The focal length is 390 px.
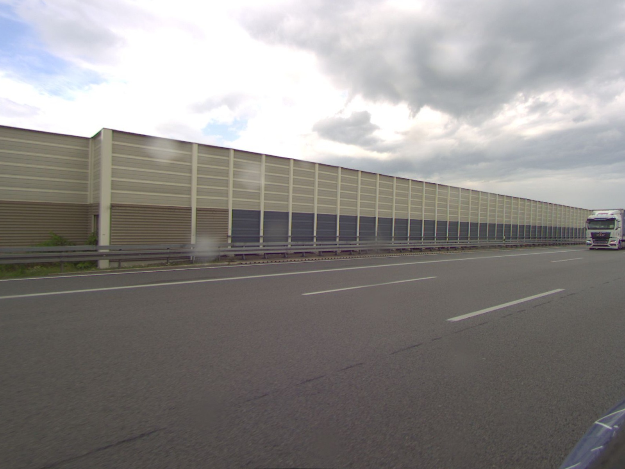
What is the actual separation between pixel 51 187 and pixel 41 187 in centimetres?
39

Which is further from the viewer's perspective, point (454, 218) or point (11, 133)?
point (454, 218)

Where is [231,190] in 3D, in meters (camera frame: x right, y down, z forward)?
(-4.17, -2.17, 19.78)

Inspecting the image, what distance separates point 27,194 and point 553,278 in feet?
67.5

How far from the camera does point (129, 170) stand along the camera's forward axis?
54.4 ft

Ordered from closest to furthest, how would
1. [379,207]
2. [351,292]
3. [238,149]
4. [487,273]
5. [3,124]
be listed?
[351,292], [487,273], [3,124], [238,149], [379,207]

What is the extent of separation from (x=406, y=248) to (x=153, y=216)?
19636 millimetres

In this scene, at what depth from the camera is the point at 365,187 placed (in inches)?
1064

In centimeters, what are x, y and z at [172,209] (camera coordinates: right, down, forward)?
(-647, -112, 1769)

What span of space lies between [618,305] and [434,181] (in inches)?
1009

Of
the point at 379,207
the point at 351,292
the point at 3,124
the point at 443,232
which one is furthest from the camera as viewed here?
the point at 443,232

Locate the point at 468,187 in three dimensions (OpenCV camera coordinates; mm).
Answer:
(14485, -4263, 36789)

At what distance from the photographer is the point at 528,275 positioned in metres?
13.8

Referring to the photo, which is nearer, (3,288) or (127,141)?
(3,288)

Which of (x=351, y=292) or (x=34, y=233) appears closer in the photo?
(x=351, y=292)

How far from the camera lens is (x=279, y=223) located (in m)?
22.1

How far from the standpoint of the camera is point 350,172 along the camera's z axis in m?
25.9

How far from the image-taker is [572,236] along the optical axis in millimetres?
58961

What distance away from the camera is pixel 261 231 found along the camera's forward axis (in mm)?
21134

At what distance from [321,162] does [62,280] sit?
1606 centimetres

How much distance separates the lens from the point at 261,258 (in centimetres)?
1949

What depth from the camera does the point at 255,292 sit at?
31.3 feet

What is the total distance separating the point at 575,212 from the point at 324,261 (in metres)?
56.2
